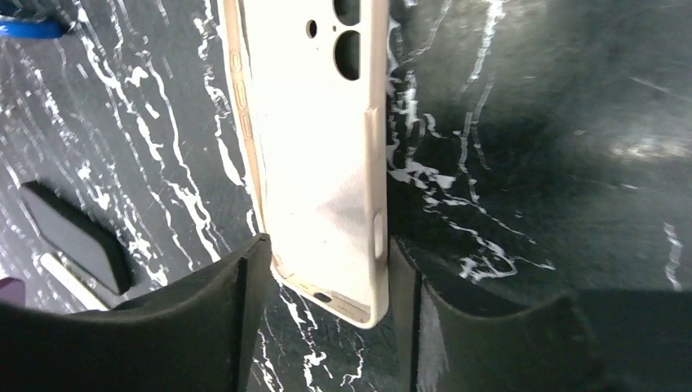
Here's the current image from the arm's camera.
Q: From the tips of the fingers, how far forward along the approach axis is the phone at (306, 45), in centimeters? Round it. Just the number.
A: 5
